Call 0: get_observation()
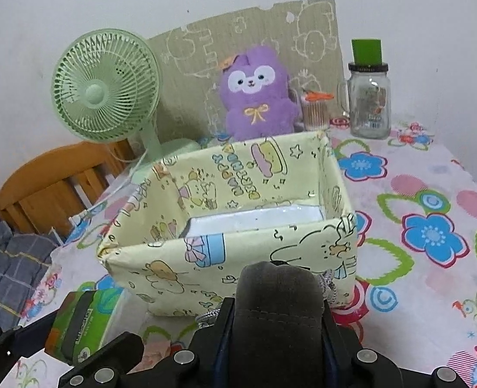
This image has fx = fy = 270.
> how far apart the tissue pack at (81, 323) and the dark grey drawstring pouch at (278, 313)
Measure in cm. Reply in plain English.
distance from the tissue pack at (81, 323) to the dark grey drawstring pouch at (278, 313) is roughly 12 cm
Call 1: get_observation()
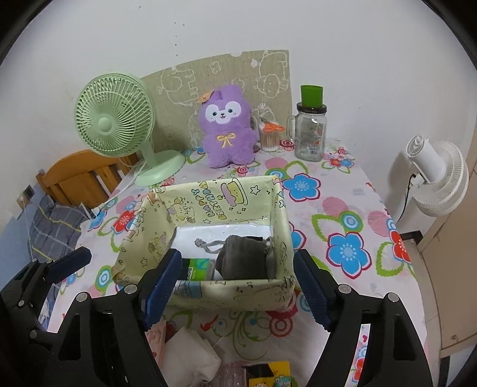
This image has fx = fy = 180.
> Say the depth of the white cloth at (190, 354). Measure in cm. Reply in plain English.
Relative to the camera, the white cloth at (190, 354) sits at a depth of 15 cm.
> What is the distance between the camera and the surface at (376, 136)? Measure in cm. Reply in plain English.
The surface at (376, 136) lies at roughly 47 cm from the camera.
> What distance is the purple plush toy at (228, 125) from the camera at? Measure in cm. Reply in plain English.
In camera coordinates, the purple plush toy at (228, 125) has a depth of 41 cm.
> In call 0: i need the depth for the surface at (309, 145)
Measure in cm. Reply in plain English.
The distance from the camera to the surface at (309, 145) is 27 cm.
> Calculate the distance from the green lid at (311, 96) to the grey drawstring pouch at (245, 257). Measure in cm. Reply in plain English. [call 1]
The segment joining the green lid at (311, 96) and the grey drawstring pouch at (245, 257) has a length of 35 cm.
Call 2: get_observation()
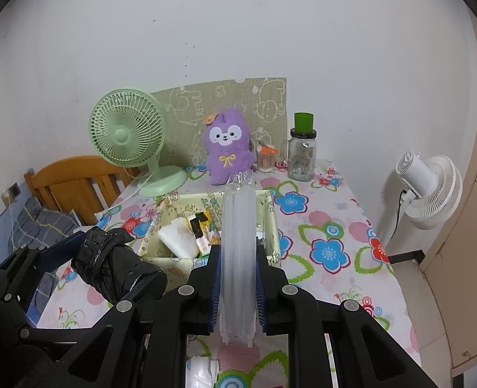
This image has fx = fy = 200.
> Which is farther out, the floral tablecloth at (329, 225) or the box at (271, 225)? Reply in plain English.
From the camera's viewpoint, the farther of the floral tablecloth at (329, 225) and the box at (271, 225) is the floral tablecloth.
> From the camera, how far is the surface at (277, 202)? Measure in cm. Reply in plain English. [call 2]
The estimated depth of the surface at (277, 202) from the camera is 48 cm.
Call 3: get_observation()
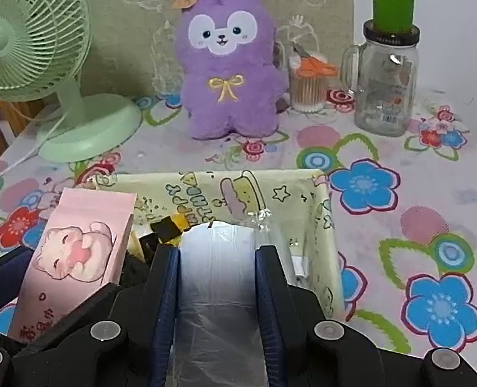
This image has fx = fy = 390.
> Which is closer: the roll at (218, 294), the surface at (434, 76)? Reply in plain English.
Comparing the roll at (218, 294) and the surface at (434, 76), the smaller distance from the camera belongs to the roll at (218, 294).
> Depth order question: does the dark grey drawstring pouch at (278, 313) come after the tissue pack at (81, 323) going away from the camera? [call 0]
no
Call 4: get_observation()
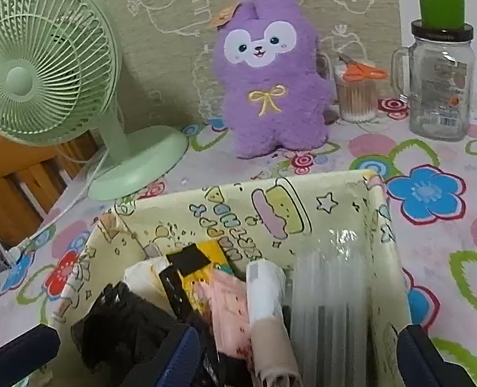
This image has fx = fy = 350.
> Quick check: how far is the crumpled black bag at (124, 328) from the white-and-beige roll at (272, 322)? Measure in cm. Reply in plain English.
Straight-line distance, the crumpled black bag at (124, 328) to the white-and-beige roll at (272, 322): 8 cm.
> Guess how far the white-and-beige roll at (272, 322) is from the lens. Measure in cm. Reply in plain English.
From the look of it, the white-and-beige roll at (272, 322) is 16 cm from the camera.
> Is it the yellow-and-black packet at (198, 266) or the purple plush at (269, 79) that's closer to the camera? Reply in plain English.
Out of the yellow-and-black packet at (198, 266) and the purple plush at (269, 79), closest to the camera is the yellow-and-black packet.
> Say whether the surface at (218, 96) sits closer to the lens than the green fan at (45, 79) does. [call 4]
no
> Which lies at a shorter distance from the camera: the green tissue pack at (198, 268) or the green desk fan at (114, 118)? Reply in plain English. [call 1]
Between the green tissue pack at (198, 268) and the green desk fan at (114, 118), the one that comes first in depth is the green tissue pack.
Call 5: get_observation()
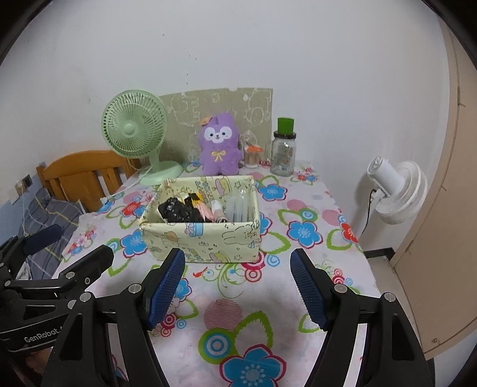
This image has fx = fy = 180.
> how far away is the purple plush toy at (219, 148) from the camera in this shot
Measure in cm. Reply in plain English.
Seen from the camera, the purple plush toy at (219, 148) lies at a depth of 56 cm.
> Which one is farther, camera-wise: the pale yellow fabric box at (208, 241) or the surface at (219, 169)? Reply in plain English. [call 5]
Comparing how far the pale yellow fabric box at (208, 241) and the surface at (219, 169) are from the camera, the farther is the surface at (219, 169).
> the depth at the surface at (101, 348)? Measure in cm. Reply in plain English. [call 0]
The camera's distance to the surface at (101, 348) comes out to 10 cm.
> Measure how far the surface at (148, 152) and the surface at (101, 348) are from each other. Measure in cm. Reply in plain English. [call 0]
The straight-line distance between the surface at (148, 152) and the surface at (101, 348) is 50 cm.
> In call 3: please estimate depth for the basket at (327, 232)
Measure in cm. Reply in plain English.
Along the camera's viewing axis, the basket at (327, 232) is 25 cm out.
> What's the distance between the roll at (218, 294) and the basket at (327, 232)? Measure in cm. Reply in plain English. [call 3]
The estimated distance from the basket at (327, 232) to the roll at (218, 294) is 15 cm.
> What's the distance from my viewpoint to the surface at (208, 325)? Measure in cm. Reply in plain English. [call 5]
The surface at (208, 325) appears at a camera distance of 22 cm.
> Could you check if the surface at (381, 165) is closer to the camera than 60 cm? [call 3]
yes
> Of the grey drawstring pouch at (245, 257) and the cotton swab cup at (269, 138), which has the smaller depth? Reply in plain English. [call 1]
Of the grey drawstring pouch at (245, 257) and the cotton swab cup at (269, 138), the shallower in depth is the grey drawstring pouch.
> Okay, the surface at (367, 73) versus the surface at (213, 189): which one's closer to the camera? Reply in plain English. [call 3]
Out of the surface at (367, 73) and the surface at (213, 189), closest to the camera is the surface at (213, 189).
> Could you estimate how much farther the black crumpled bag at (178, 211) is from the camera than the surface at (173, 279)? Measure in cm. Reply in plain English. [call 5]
The extra depth of the black crumpled bag at (178, 211) over the surface at (173, 279) is 20 cm.
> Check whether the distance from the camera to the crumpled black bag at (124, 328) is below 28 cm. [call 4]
yes
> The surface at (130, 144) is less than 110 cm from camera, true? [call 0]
yes
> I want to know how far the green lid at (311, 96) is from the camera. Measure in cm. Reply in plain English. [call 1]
Along the camera's viewing axis, the green lid at (311, 96) is 33 cm out.
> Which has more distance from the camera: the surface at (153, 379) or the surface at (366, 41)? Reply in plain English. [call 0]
Between the surface at (366, 41) and the surface at (153, 379), the one lying at greater depth is the surface at (366, 41).
